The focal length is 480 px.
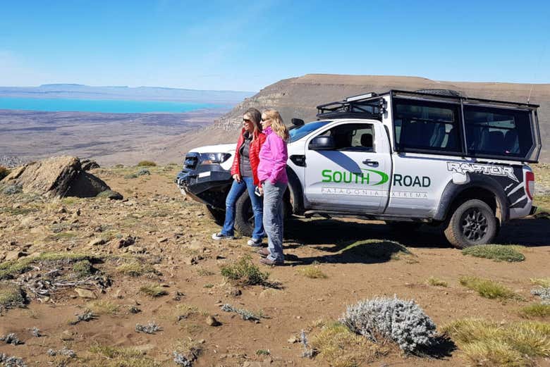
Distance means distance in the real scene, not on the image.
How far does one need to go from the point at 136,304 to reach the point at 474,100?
6.67 metres

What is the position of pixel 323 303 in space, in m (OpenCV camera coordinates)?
(0.56, 1.41, 5.64)

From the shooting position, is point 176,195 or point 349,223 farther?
point 176,195

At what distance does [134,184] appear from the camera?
16.0 metres

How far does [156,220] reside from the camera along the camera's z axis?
30.8 ft

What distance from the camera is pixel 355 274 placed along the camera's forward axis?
6.79 m

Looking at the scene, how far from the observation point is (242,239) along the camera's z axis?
7926mm

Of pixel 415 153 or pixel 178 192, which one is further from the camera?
pixel 178 192

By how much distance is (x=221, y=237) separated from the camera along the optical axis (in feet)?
25.8

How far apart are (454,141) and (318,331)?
5.11 metres

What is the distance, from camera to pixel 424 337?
439 cm

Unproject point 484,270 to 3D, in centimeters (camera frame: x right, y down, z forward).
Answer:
(321, 133, 739)

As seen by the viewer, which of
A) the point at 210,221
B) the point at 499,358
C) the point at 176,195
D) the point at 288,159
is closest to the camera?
the point at 499,358

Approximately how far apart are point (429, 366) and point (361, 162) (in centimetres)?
420

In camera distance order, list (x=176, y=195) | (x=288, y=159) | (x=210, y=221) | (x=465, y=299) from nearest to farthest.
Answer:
1. (x=465, y=299)
2. (x=288, y=159)
3. (x=210, y=221)
4. (x=176, y=195)

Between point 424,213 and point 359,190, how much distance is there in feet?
4.23

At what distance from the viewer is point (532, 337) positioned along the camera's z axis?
14.8ft

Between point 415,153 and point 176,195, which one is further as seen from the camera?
point 176,195

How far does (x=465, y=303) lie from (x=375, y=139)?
10.6 ft

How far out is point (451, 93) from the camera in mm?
8742

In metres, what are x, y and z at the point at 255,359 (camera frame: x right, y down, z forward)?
(-0.17, 1.53, 4.20)

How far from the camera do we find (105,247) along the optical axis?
7.14m

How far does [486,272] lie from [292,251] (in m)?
2.95
